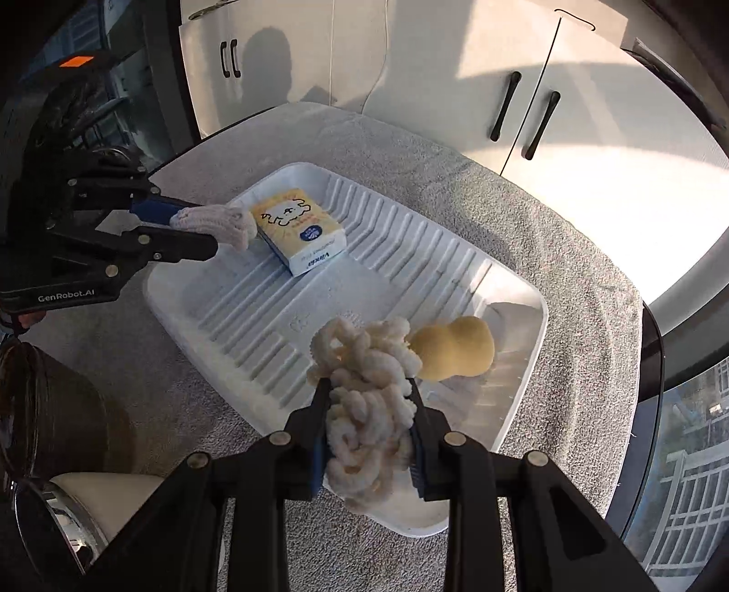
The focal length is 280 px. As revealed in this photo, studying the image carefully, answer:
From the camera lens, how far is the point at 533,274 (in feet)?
0.787

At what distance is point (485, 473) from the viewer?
0.197 feet

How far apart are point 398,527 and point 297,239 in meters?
0.199

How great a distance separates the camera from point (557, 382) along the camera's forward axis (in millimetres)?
187

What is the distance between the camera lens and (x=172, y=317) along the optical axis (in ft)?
0.545

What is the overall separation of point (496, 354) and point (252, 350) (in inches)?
7.03

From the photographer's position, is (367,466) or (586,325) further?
(586,325)

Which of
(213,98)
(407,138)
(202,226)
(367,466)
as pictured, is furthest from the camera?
(213,98)

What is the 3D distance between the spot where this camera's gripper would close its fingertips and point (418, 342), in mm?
53

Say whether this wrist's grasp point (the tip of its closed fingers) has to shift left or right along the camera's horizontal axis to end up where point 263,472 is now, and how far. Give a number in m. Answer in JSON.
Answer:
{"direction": "left", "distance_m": 0.028}

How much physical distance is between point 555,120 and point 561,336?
12.59 inches

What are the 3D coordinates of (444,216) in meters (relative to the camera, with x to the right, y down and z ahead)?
(0.081, -0.102, 0.265)

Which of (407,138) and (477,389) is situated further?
(407,138)

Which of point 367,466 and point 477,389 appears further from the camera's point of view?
point 477,389

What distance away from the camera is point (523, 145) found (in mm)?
323

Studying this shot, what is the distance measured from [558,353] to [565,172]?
0.308 m

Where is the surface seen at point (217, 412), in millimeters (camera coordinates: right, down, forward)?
(-101, 65, 162)

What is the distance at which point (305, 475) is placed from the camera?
0.066 meters

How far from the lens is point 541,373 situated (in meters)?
0.193

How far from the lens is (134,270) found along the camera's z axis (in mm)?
104

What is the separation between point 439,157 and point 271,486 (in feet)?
1.290

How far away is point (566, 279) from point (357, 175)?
0.260 meters

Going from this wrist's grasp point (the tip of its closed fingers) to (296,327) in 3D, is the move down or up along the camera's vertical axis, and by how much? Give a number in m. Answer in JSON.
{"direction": "up", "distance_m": 0.029}

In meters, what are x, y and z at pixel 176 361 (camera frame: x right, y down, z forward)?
(-0.144, 0.035, 0.175)

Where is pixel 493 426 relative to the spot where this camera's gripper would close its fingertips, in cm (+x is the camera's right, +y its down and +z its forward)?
(7.6, 3.0, 1.8)

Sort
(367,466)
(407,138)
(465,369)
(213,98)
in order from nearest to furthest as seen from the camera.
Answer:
(367,466) < (465,369) < (407,138) < (213,98)

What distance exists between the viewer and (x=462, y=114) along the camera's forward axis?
34.7 cm
